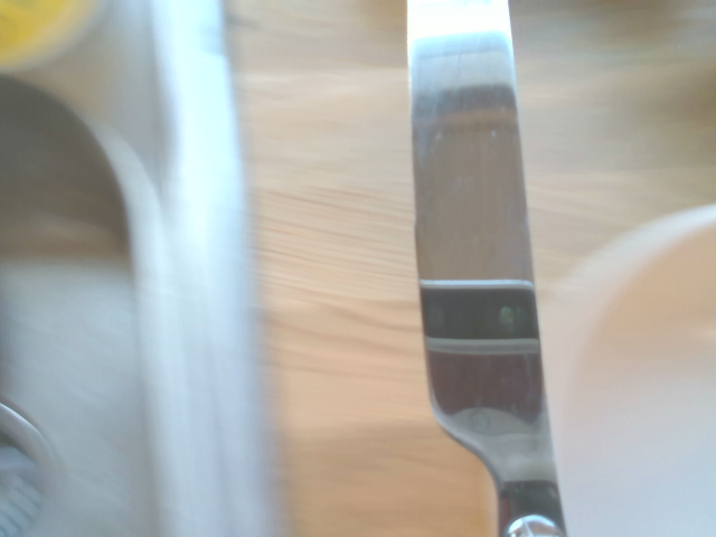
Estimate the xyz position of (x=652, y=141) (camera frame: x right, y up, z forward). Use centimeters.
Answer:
(13.9, 5.7, 32.4)

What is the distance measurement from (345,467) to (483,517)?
0.209 ft

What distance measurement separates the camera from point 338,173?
0.316m

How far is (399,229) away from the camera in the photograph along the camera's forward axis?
312 mm

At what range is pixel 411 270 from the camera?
12.21 inches

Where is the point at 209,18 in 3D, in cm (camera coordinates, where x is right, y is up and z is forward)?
(-7.2, 11.8, 32.9)

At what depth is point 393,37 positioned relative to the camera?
1.077 feet

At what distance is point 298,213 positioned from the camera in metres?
0.313

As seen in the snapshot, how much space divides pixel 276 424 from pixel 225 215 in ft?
0.323

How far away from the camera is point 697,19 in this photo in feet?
1.095

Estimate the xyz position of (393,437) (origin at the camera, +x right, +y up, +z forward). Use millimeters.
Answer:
(15, -77, 298)

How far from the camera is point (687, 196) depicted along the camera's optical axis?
0.320m

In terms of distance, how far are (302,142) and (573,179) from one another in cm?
12.8

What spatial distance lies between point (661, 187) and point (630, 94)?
0.155 ft

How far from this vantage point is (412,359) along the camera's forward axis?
0.997ft

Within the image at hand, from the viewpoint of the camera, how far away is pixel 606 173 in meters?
0.321

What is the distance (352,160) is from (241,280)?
76 mm

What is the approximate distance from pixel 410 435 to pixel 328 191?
11.6cm
